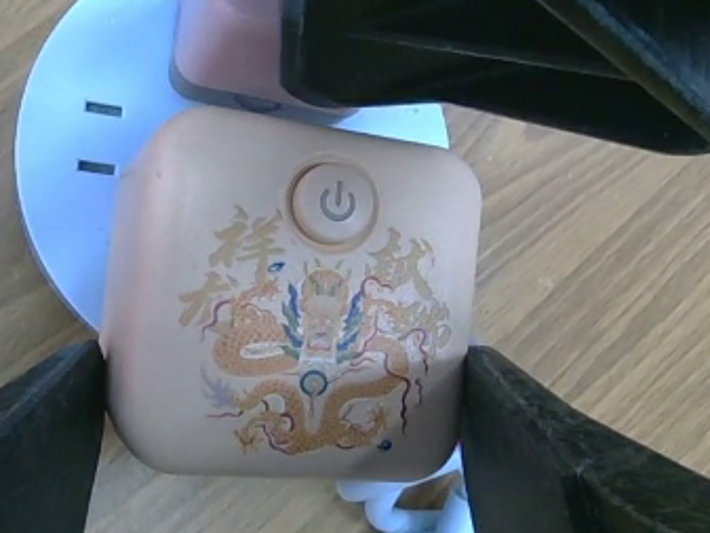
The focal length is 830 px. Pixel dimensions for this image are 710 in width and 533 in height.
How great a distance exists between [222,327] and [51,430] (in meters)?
0.028

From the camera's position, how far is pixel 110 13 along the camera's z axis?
0.569 ft

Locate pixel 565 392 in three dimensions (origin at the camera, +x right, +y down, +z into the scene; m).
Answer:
(0.065, 0.039, 0.257)

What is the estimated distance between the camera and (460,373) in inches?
5.34

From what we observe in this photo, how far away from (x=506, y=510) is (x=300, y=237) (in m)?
0.050

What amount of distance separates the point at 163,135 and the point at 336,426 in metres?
0.051

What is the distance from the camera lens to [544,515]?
0.311 ft

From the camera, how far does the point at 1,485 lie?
9.5cm

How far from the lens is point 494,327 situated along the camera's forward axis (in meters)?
0.247

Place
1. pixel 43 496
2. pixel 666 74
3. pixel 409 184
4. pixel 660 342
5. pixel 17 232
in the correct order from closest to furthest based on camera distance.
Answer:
pixel 666 74, pixel 43 496, pixel 409 184, pixel 17 232, pixel 660 342

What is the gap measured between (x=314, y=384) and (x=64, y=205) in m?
0.076

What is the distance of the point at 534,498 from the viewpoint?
0.099m

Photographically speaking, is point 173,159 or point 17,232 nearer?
point 173,159

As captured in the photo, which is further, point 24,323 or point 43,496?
point 24,323

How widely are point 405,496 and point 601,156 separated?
11.9 cm

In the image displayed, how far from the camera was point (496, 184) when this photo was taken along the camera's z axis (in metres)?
0.245

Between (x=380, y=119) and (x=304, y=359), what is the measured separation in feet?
0.272

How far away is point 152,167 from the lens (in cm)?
12.2

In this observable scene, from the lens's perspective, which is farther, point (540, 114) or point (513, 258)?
point (513, 258)

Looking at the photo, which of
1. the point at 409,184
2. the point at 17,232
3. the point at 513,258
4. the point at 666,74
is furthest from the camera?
the point at 513,258

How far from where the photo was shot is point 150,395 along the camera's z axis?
0.118 metres

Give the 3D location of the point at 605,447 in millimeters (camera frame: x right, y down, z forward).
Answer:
(29, 21, 96)

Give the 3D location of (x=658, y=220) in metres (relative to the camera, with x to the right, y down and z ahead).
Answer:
(0.097, -0.015, 0.269)
